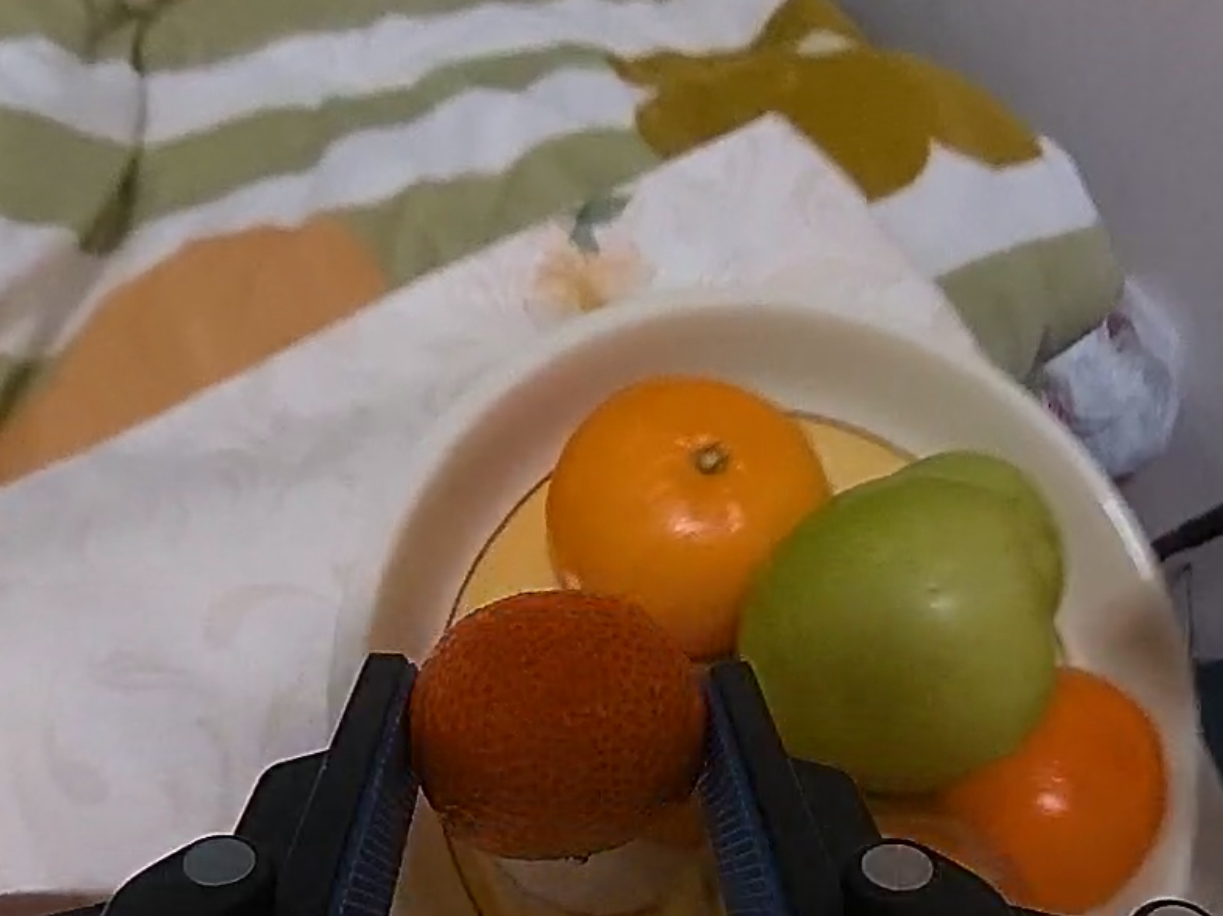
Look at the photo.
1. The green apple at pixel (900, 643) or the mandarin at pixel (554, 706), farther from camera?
The green apple, by depth.
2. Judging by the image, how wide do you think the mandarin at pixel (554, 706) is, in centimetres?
3.3 centimeters or so.
